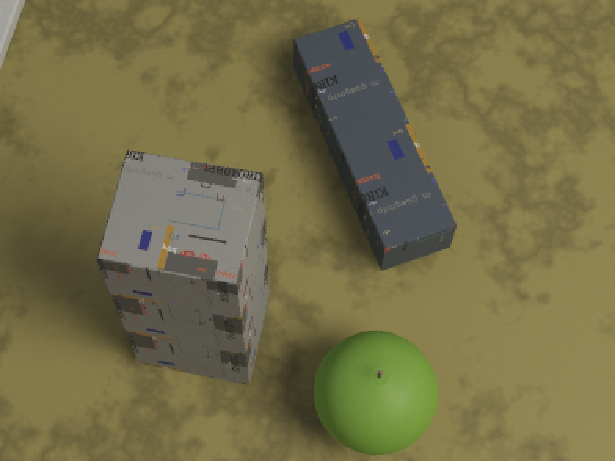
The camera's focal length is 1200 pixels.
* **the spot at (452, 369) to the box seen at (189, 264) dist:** 24 cm
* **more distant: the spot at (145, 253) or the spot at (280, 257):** the spot at (280, 257)
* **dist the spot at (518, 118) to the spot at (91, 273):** 32 cm
